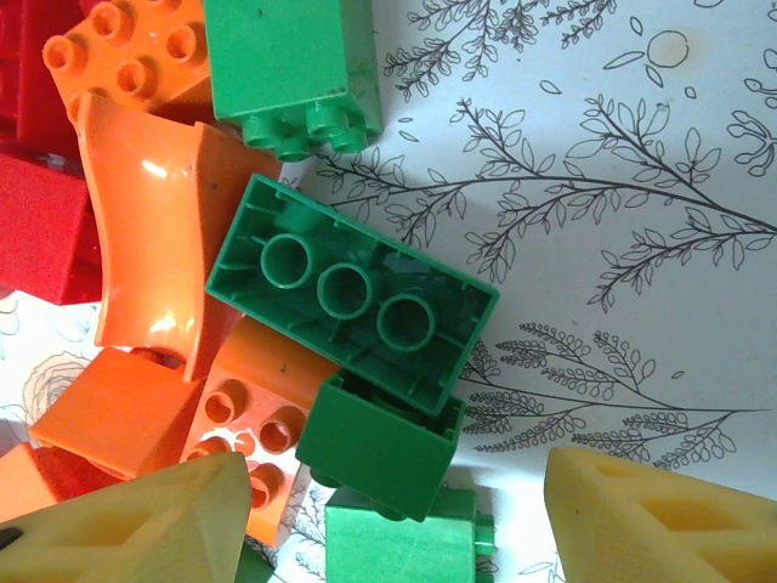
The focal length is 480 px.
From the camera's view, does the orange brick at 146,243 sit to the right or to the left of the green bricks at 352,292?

left

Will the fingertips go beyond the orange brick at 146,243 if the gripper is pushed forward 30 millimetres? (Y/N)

N

